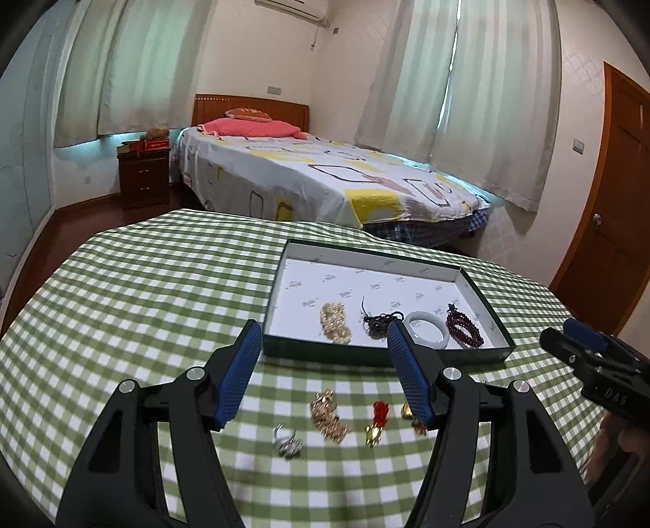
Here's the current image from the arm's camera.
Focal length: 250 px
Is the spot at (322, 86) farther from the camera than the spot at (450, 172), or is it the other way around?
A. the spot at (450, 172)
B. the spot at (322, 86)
B
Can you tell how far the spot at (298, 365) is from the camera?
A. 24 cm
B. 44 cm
A
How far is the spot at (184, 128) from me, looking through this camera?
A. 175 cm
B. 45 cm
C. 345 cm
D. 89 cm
A
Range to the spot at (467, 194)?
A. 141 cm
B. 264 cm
A
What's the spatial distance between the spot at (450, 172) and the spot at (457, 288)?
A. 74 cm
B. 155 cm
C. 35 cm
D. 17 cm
B
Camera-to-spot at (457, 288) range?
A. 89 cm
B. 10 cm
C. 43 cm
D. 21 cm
C
